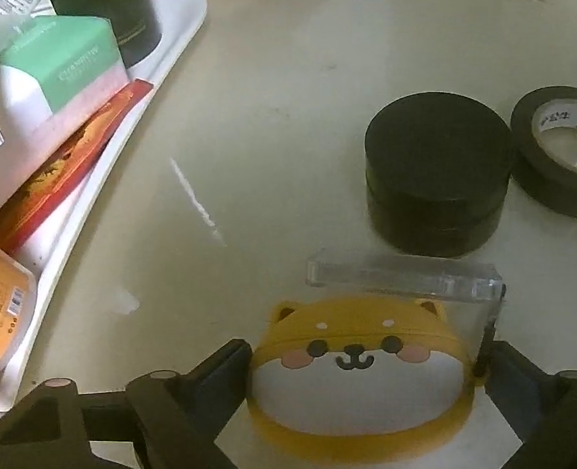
Input: From where this photo was taken, how far away is the spot at <48, 179>?
1) 24 centimeters 2) 11 centimeters 3) 36 centimeters 4) 16 centimeters
Output: 1) 24 centimeters
Input: What is the distance between the camera and the spot at <445, 118>?
1) 4 centimeters 2) 8 centimeters 3) 18 centimeters
Output: 3) 18 centimeters
Input: Say the depth of the spot at <136, 43>.
1) 29 centimeters 2) 14 centimeters
Output: 1) 29 centimeters
Input: If I drew a straight line from the spot at <445, 118> to the spot at <48, 179>, how long would it be?
1) 20 centimeters 2) 15 centimeters
Output: 1) 20 centimeters
Input: So how far away from us is the spot at <62, 219> in this picture?
1) 33 centimeters 2) 23 centimeters
Output: 2) 23 centimeters
Input: What is the distance between the camera and the spot at <449, 325>?
1) 29 centimeters 2) 14 centimeters 3) 60 centimeters 4) 7 centimeters
Output: 2) 14 centimeters
Input: Which of the spot at <493, 63> and the spot at <430, 427> is the camera farther from?
1) the spot at <430, 427> 2) the spot at <493, 63>
Output: 2) the spot at <493, 63>
Input: distance the spot at <136, 43> and the spot at <493, 63>
1) 14 centimeters 2) 23 centimeters
Output: 2) 23 centimeters
